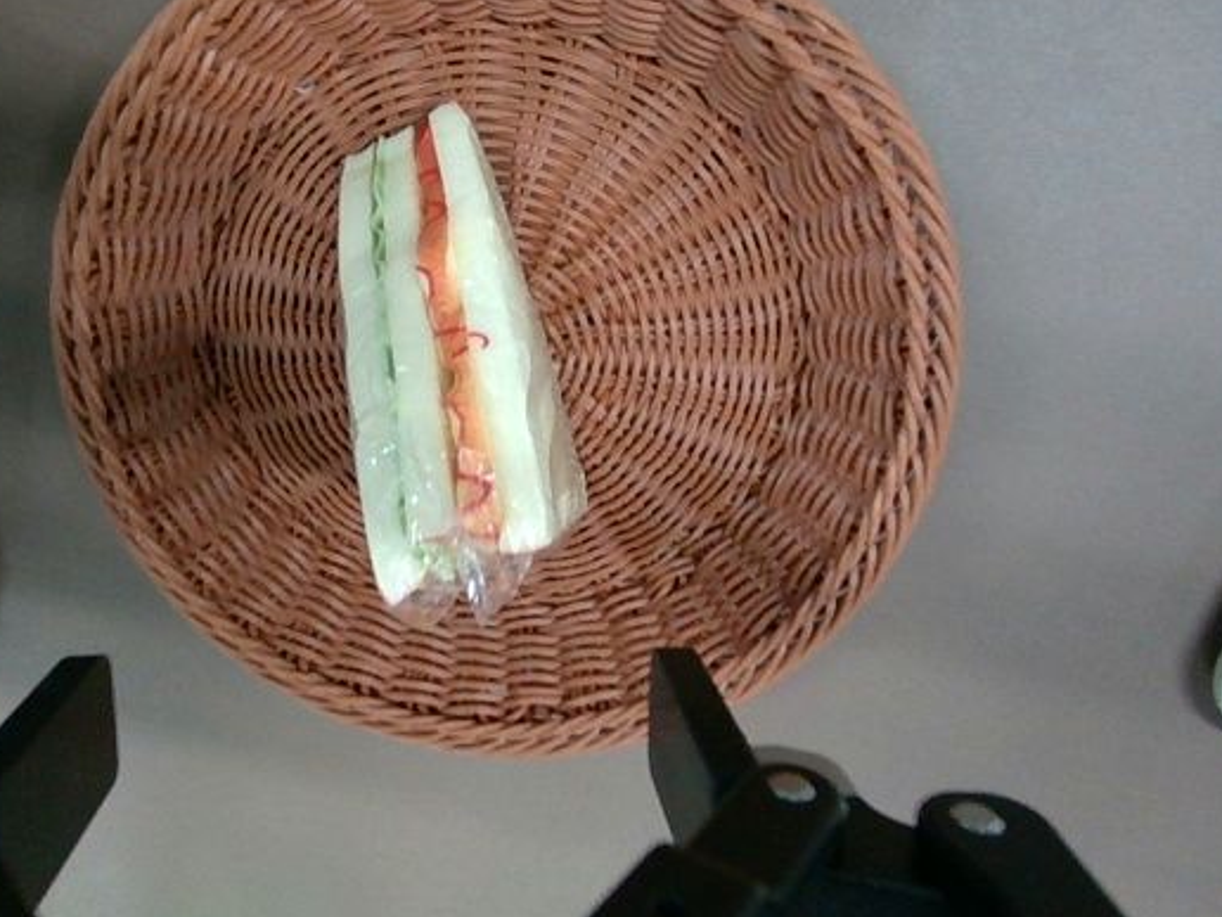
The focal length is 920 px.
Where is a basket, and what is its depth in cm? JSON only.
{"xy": [777, 261], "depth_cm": 31.7}
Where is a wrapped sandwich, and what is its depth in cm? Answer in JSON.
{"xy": [448, 392], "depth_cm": 25.2}
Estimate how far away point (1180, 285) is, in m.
0.32
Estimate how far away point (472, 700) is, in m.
0.34
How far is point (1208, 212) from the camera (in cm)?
30.7
